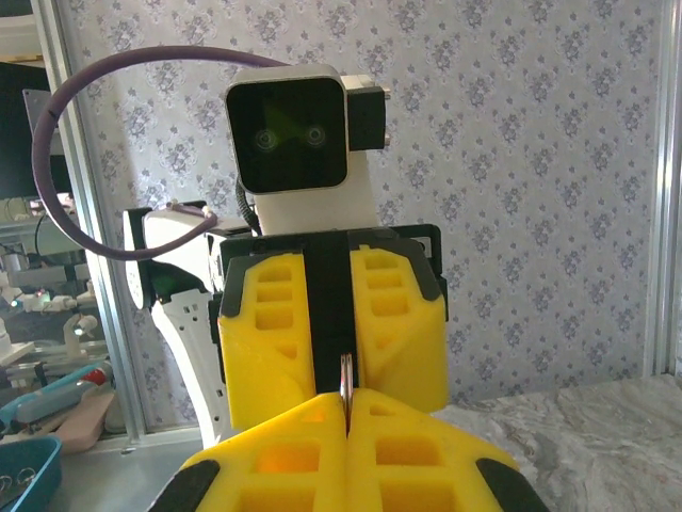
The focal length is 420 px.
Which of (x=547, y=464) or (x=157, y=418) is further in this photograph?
(x=157, y=418)

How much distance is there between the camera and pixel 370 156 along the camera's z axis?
727 mm

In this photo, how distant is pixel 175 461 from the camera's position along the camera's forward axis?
674 millimetres

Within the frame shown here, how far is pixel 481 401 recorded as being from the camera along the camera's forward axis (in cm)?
76.2

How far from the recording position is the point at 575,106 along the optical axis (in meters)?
0.742

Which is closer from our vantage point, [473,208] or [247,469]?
[247,469]

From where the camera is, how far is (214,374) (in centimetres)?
46.9

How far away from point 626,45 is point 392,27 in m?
0.421

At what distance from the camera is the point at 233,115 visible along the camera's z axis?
15.2 centimetres

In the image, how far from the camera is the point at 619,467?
568 millimetres

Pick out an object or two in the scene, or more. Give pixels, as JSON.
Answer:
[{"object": "keyring", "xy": [345, 373]}]

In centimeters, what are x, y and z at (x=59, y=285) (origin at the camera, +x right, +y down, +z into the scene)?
(-56.1, 5.7, 81.6)

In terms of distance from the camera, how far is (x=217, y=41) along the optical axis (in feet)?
2.199

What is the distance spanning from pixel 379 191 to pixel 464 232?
6.85 inches

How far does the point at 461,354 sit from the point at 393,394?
75.5 centimetres

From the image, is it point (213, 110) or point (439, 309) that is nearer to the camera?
point (439, 309)

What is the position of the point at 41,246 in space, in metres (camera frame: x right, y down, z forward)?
(-0.576, -0.018, 0.787)

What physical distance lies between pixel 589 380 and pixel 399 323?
0.913m
